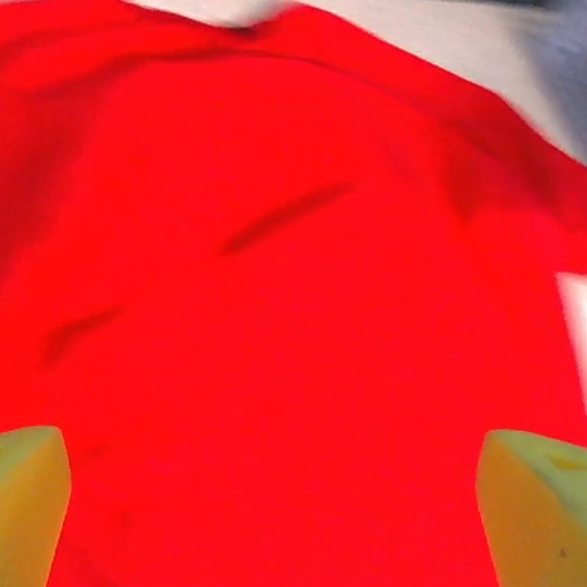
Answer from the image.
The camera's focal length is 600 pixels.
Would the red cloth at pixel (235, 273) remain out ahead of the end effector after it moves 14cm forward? Yes
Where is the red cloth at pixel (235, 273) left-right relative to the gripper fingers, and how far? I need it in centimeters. 2.1cm left
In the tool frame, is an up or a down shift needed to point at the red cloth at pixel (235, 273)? Down
